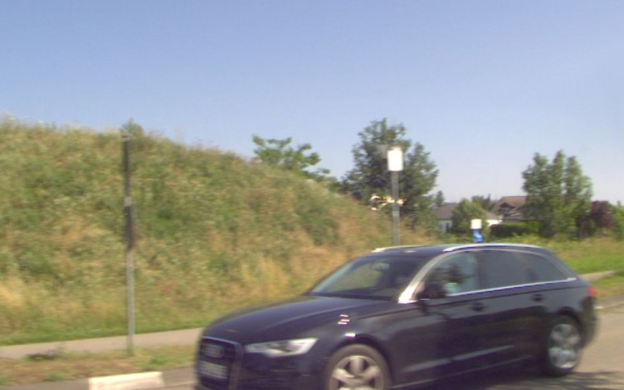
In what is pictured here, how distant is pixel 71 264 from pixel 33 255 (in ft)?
2.99

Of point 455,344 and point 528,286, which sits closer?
point 455,344

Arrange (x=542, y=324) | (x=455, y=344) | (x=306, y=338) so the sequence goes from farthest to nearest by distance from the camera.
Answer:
(x=542, y=324) > (x=455, y=344) > (x=306, y=338)

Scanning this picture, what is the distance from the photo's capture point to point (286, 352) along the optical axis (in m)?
5.55

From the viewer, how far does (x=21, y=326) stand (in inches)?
471

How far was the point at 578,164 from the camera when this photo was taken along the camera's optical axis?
40.5 metres

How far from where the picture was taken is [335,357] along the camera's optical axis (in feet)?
18.0

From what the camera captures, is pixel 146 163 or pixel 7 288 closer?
pixel 7 288

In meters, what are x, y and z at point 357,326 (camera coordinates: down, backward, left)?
(1.06, -5.60, -0.38)

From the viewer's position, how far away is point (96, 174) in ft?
59.0

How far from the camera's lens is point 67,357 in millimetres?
9138

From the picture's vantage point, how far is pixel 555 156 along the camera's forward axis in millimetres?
41277

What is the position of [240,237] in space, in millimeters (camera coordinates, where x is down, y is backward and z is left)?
(1050, -17432, 1820)

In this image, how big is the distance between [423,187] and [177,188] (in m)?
17.9

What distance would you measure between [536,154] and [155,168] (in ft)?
94.7

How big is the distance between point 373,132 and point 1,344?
87.2 ft

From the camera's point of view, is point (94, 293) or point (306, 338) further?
point (94, 293)

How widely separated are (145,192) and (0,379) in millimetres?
10981

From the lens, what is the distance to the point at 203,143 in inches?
837

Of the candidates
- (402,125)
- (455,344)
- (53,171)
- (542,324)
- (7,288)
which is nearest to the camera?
(455,344)

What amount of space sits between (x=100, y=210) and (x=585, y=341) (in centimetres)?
1237

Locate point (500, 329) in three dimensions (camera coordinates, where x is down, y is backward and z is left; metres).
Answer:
(1.31, -6.72, -1.91)

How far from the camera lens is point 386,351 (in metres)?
5.84
